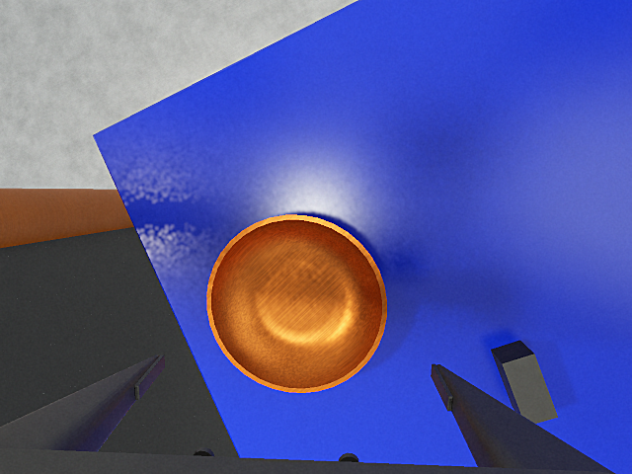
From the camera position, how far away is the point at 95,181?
1.28 m

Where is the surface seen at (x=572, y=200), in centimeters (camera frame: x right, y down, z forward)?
(15.8, -2.2, 24.5)

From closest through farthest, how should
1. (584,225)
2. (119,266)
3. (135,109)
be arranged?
(584,225), (119,266), (135,109)

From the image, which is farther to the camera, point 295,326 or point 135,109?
point 135,109

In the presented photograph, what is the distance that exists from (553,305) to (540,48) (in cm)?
15.8

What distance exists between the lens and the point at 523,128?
0.24 m

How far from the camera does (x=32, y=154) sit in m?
1.29

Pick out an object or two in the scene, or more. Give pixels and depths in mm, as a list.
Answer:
- bowl [296,303]: 269 mm
- block [524,381]: 239 mm

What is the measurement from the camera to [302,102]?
25.7 centimetres

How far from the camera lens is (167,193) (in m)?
0.28

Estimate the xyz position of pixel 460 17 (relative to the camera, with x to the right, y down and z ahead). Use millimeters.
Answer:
(88, -133, 241)

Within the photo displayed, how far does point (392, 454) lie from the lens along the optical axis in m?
0.28

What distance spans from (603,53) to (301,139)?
7.33 inches

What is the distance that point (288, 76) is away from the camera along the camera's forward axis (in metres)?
0.26

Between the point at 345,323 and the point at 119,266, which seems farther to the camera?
the point at 119,266

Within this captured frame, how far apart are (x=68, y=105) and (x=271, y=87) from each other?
4.238 feet

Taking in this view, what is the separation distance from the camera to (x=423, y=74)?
0.810 feet

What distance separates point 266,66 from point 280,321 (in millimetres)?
169
